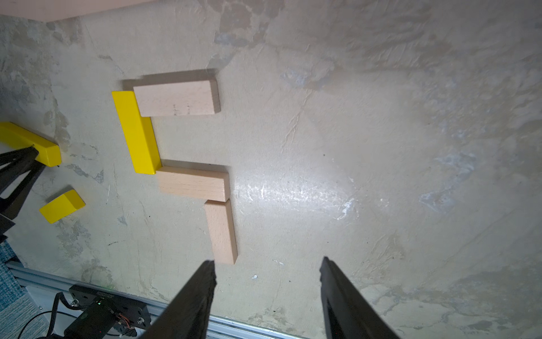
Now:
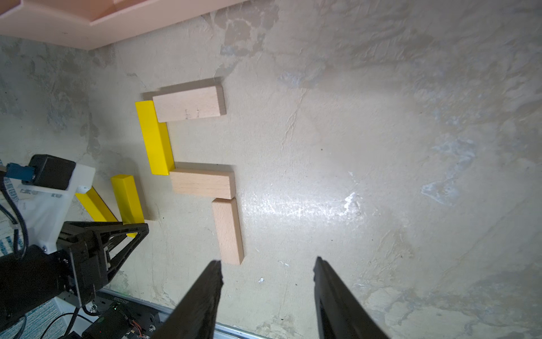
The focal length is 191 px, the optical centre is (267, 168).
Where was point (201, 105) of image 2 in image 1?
[192, 101]
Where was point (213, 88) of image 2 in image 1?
[207, 83]
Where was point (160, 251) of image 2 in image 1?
[147, 249]
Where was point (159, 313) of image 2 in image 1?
[147, 306]
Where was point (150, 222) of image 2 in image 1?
[134, 220]
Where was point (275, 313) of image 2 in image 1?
[268, 306]
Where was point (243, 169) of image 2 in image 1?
[238, 170]
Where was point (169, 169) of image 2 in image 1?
[156, 168]
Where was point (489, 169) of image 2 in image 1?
[484, 182]
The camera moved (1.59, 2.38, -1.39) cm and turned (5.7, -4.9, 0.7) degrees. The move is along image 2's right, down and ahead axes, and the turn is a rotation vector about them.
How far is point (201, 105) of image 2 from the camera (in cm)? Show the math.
Match in image 1: (192, 101)
Lens distortion: small
With the camera's turn undone = (192, 101) rotated by (-5.7, 4.9, -0.7) degrees = (211, 124)
Parallax in y = 124 - 105 = 19 px
Pixels from centre = 124 - 168 = -44 px
Depth = (focal length · move down - pixels from centre · move ahead) / parallax = (191 · 2.38 - (-44) · (-1.39)) / 19 = (454.58 - 61.16) / 19 = 393.42 / 19 = 20.7 cm
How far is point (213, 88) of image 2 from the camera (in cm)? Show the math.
Match in image 1: (207, 83)
Lens distortion: small, but non-square pixels can throw off triangulation
Depth by eye ≈ 20.3 cm
